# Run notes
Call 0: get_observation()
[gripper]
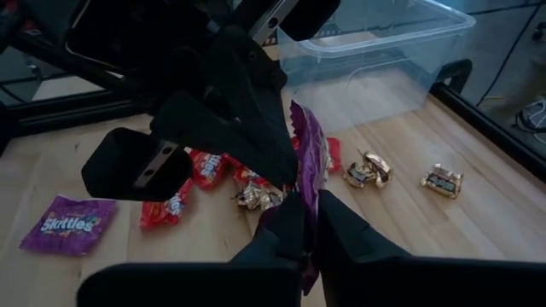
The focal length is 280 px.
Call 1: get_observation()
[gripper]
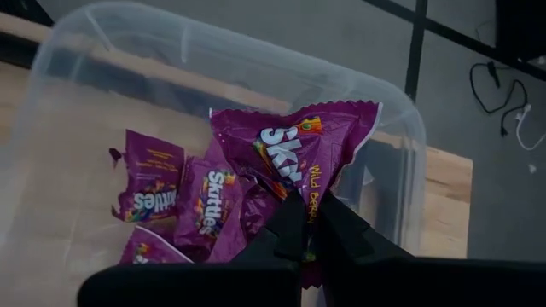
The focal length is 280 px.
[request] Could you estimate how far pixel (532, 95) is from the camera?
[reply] 166.2 cm
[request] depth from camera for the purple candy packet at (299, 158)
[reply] 10.1 cm
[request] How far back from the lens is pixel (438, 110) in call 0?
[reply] 47.9 cm
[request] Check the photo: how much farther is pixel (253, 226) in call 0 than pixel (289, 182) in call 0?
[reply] 20.3 cm
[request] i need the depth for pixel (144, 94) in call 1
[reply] 25.4 cm
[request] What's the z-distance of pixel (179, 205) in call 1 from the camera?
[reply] 23.3 cm
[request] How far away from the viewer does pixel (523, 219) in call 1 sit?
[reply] 151.8 cm
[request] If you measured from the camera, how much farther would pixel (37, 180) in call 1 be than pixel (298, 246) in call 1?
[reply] 16.3 cm
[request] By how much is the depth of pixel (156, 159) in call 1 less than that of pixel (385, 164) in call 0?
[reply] 15.8 cm
